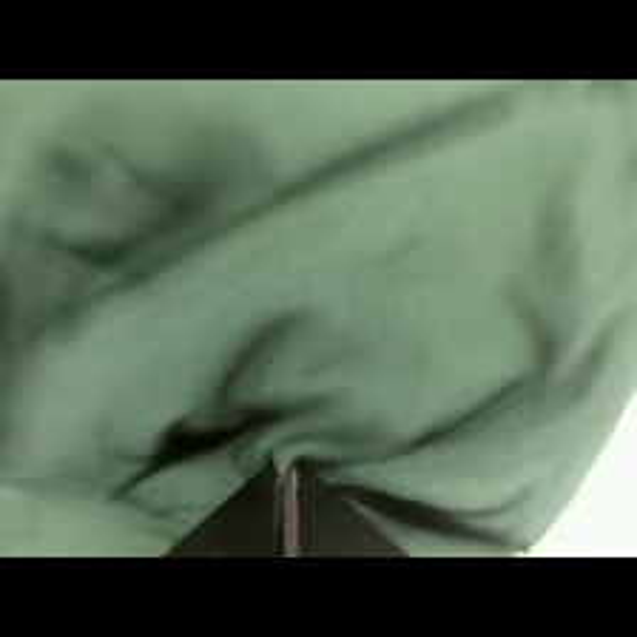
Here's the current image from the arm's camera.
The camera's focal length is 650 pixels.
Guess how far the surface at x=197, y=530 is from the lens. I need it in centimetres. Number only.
14.3
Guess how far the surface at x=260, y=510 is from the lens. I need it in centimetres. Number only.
15.5
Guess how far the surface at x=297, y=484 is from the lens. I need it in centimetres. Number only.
17.5
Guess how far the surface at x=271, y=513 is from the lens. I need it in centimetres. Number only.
15.4
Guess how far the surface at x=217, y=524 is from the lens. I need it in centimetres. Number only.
14.6
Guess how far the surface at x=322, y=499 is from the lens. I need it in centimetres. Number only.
16.3
